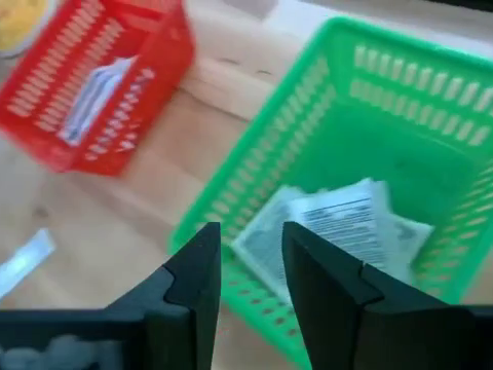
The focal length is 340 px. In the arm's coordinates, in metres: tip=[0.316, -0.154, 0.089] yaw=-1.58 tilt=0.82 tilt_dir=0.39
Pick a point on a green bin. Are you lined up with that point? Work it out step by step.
Green bin: pixel (408, 113)
Where the gripper would land if lowered vertically: (310, 275)
Gap right in the picture ≈ 0.065 m
Gap up in the picture ≈ 0.086 m
Picture right, in the arm's axes = (cos(yaw), sin(yaw)) = (cos(-1.58), sin(-1.58)) = (-0.009, -1.000)
Picture up, in the arm's axes = (-sin(yaw), cos(yaw)) = (1.000, -0.009)
Move = gap right × picture right + gap up × picture up = 0.065 × (-0.009, -1.000) + 0.086 × (1.000, -0.009) = (0.085, -0.066) m
Goal = tip + move = (0.316, -0.154) + (0.085, -0.066) = (0.401, -0.220) m
Length of the move = √(0.085² + (-0.066)²) = 0.108 m
Lined up (within 0.02 m)? 0.108 ≥ 0.02, so no
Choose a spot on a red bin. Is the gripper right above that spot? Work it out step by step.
Red bin: pixel (100, 31)
Where the gripper would land if lowered vertically: (310, 275)
Gap right in the picture ≈ -0.158 m
Gap up in the picture ≈ 0.212 m
Picture right, in the arm's axes = (cos(yaw), sin(yaw)) = (cos(-1.58), sin(-1.58)) = (-0.009, -1.000)
Picture up, in the arm's axes = (-sin(yaw), cos(yaw)) = (1.000, -0.009)
Move = gap right × picture right + gap up × picture up = -0.158 × (-0.009, -1.000) + 0.212 × (1.000, -0.009) = (0.213, 0.156) m
Goal = tip + move = (0.316, -0.154) + (0.213, 0.156) = (0.529, 0.002) m
Length of the move = √(0.213² + 0.156²) = 0.264 m
Lined up (within 0.02 m)? 0.264 ≥ 0.02, so no
